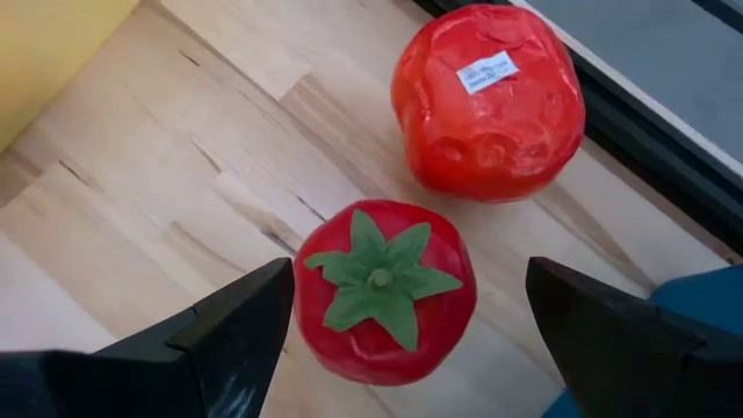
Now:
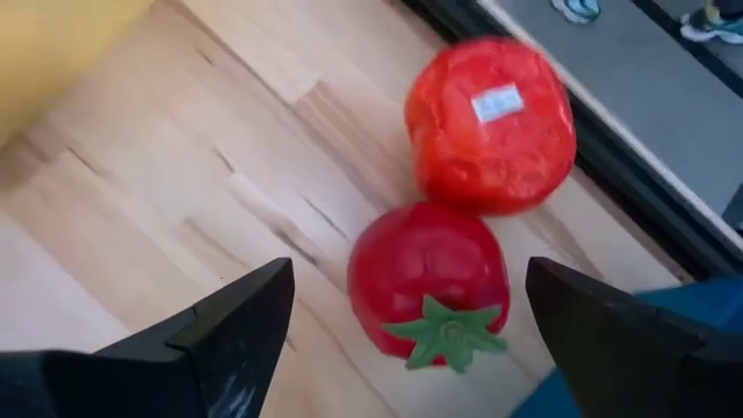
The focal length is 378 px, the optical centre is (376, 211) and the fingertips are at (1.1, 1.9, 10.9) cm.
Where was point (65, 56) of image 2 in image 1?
[47, 65]
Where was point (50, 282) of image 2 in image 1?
[41, 294]
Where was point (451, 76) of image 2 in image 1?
[433, 48]
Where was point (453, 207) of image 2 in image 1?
[448, 193]
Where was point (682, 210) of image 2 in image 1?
[728, 185]
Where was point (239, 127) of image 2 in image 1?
[226, 126]
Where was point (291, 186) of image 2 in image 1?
[281, 183]
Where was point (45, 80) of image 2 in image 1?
[29, 91]
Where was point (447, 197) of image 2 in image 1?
[441, 184]
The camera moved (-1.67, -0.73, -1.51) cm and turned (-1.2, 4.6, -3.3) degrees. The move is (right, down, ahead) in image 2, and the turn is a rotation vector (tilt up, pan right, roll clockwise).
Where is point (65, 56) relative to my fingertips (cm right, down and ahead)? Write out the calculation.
Same point in image 1: (47, 65)
Lens distortion: small
With the camera's turn undone = (47, 65) rotated by (1.2, -4.6, 3.3) degrees = (-4, 23)
Parallax in x = -4 - 65 = -69 px
Pixels from centre = -4 - 376 = -380 px
Depth = (focal length * move right - pixels from centre * move ahead) / parallax = (378 * (-1.67) - (-380) * (-1.51)) / (-69) = (-631.26 - 573.8) / (-69) = -1205.06 / (-69) = 17.5 cm
Right of the camera: about -14.6 cm
Down from the camera: about -7.2 cm
Offset = (right, down, depth) - fingertips = (-14.6, -7.2, 17.5) - (1.1, 1.9, 10.9) = (-15.7, -9.1, 6.6) cm
Between the fingers? no
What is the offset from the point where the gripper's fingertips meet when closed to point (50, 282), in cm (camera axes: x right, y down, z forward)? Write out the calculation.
Same point in image 1: (41, 294)
Lens distortion: small
With the camera's turn undone = (41, 294) rotated by (1.2, -4.6, 3.3) degrees = (-20, 270)
Parallax in x = -20 - 50 = -70 px
Pixels from centre = -20 - 376 = -396 px
Depth = (focal length * move right - pixels from centre * move ahead) / parallax = (378 * (-1.67) - (-396) * (-1.51)) / (-70) = (-631.26 - 597.96) / (-70) = -1229.22 / (-70) = 17.6 cm
Right of the camera: about -15.4 cm
Down from the camera: about 3.4 cm
Offset = (right, down, depth) - fingertips = (-15.4, 3.4, 17.6) - (1.1, 1.9, 10.9) = (-16.5, 1.5, 6.7) cm
Between the fingers? no
